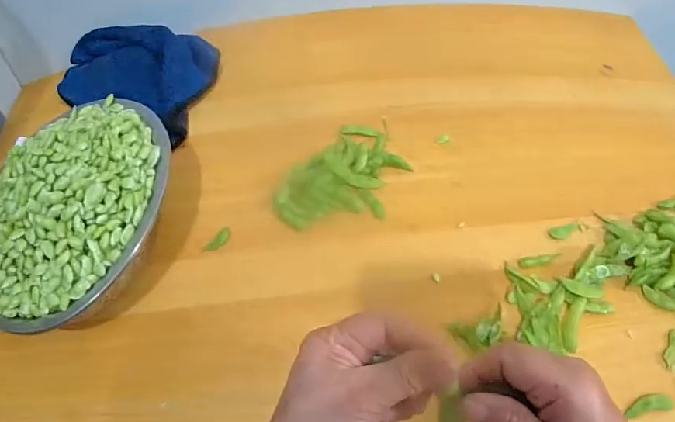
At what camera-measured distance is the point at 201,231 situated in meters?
0.448

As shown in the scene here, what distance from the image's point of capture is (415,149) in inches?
18.74

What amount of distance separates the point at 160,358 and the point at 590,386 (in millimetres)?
326

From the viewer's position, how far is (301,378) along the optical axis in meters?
0.232

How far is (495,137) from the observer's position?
0.479 m

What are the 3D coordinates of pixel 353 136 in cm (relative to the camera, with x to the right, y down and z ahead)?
(1.4, -7.4, 47.7)

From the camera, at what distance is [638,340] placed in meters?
0.342

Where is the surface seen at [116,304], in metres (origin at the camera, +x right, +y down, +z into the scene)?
(-0.209, 0.076, 0.405)

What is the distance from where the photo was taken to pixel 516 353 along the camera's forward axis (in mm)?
213

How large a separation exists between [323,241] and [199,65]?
300mm

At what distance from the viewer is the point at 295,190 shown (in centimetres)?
44.7

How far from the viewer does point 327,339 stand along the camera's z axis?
0.795 ft

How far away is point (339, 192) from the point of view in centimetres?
44.3

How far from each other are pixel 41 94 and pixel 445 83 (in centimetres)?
61.6

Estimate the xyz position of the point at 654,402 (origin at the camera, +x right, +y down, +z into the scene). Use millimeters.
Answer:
(256, 156, 305)
